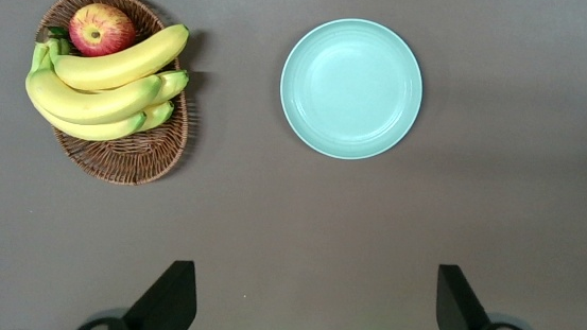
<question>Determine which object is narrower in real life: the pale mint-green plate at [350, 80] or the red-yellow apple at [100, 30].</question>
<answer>red-yellow apple</answer>
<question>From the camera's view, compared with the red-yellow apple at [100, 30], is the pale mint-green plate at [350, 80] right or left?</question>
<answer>right</answer>
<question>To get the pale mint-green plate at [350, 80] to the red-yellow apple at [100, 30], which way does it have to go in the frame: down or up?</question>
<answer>up</answer>
